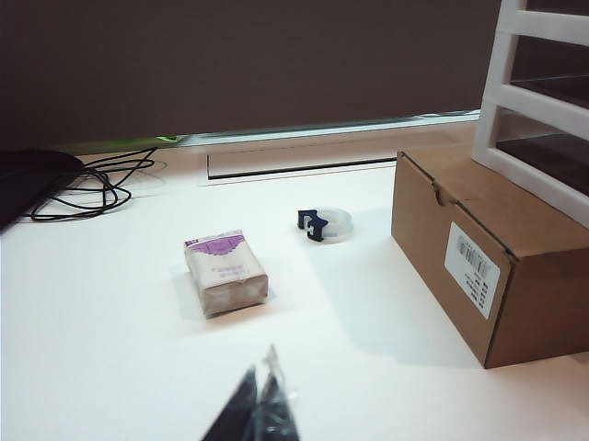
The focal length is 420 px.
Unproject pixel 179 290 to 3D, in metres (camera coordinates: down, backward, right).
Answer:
(0.059, -0.355, -0.105)

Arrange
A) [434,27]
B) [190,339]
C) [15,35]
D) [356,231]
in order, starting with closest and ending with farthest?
[190,339]
[356,231]
[15,35]
[434,27]

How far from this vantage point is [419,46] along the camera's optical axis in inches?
25.09

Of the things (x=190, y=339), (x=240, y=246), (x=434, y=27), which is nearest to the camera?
(x=190, y=339)

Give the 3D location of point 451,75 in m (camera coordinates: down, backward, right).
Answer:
(-0.233, -0.670, 0.238)

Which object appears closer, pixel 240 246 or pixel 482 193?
pixel 482 193

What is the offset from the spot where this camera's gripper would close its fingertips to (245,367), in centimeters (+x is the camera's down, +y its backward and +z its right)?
(6.1, -18.8, -2.9)

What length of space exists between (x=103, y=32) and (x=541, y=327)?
0.603 meters

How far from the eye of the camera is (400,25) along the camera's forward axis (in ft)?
2.022

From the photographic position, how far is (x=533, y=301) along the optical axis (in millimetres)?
251

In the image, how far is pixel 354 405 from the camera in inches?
10.12

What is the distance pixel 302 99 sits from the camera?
2.134 feet

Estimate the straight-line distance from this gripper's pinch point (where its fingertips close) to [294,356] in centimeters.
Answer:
20.3

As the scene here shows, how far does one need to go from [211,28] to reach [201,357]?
46.4 centimetres

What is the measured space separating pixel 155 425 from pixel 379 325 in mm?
165

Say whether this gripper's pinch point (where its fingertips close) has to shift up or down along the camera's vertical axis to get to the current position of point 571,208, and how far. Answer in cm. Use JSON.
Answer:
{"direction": "up", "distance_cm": 4.6}

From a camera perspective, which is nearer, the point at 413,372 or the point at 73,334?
the point at 413,372

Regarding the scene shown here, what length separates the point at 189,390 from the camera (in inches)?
10.60

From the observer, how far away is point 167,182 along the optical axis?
545 mm

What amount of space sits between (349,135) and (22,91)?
480 mm

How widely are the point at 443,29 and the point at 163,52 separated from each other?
410 mm

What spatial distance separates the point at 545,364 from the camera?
0.280m

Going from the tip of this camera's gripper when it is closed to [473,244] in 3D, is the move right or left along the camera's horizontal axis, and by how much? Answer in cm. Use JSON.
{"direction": "right", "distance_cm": 11.9}

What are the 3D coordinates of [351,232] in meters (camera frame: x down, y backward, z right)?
(0.012, -0.427, 0.050)

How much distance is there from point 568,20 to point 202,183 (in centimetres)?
41.4

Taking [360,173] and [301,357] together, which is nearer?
[301,357]

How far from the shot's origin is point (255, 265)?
33.2 centimetres
